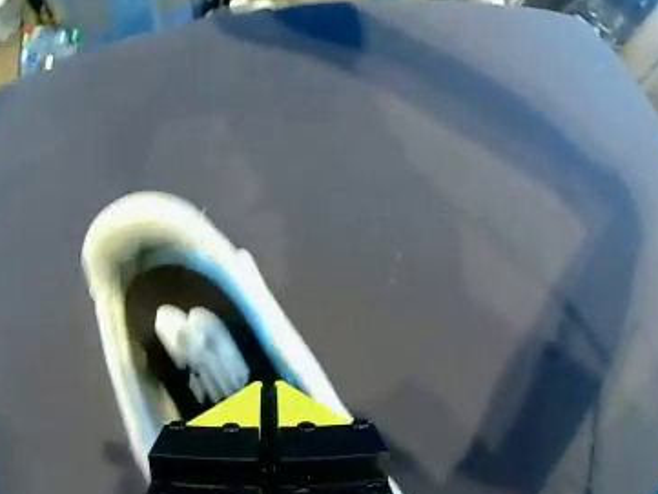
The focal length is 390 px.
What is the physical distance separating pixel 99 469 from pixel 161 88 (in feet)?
0.958

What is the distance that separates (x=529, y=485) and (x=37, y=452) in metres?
0.347

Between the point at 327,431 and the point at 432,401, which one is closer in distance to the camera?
the point at 327,431

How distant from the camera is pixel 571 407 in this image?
0.824 feet

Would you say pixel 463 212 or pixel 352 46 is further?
pixel 352 46

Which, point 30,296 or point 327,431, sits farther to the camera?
point 30,296

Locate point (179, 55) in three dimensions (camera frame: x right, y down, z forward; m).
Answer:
(-0.129, -0.173, 0.296)

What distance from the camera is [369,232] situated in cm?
26.9

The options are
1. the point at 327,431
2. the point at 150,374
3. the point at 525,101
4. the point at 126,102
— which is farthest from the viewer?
the point at 525,101

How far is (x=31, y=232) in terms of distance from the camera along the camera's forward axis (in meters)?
0.218

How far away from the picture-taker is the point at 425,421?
0.751 ft

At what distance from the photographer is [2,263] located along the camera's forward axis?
0.204 m

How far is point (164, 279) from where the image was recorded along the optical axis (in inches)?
5.45

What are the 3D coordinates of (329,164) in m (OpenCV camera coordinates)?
(0.001, -0.061, 0.282)

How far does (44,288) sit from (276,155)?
193 mm

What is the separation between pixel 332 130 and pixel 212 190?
10.6cm

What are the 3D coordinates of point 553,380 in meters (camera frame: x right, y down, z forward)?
(0.182, 0.104, 0.257)

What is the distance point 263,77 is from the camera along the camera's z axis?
0.992ft

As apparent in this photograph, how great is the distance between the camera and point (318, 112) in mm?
299

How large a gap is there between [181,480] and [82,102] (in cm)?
31.4

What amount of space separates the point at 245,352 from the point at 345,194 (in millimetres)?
166

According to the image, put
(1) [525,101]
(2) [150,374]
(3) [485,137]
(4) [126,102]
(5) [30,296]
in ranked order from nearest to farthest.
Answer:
(2) [150,374]
(5) [30,296]
(4) [126,102]
(3) [485,137]
(1) [525,101]

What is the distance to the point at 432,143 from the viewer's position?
31.1 centimetres
